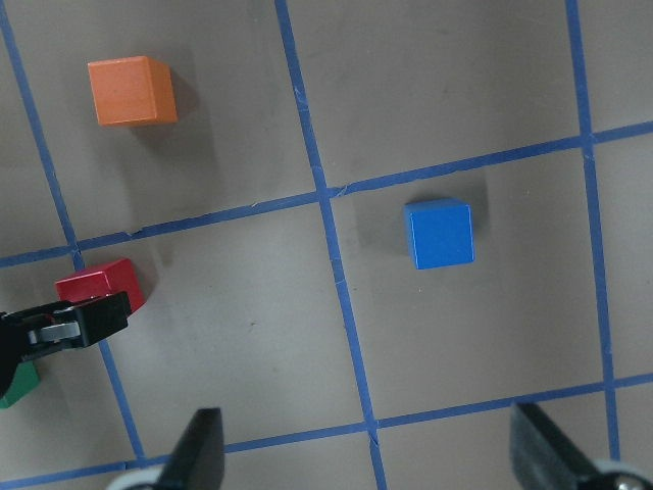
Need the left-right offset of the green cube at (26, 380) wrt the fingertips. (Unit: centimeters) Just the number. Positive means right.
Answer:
-31.2
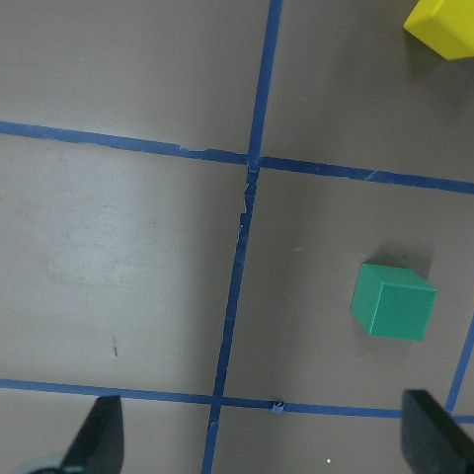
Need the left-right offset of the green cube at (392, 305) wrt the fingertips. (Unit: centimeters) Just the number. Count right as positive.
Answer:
12.7
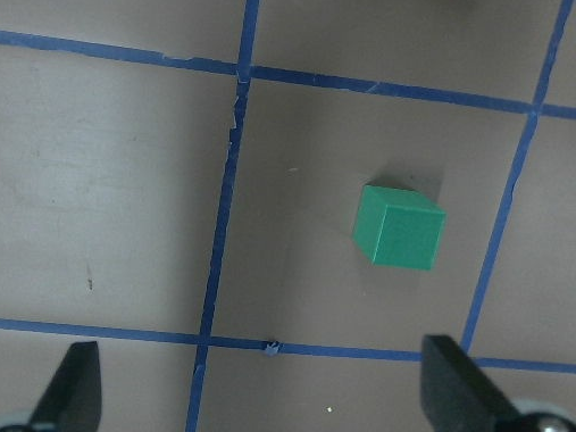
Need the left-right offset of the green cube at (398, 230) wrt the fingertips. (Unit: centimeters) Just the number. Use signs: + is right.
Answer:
12.3
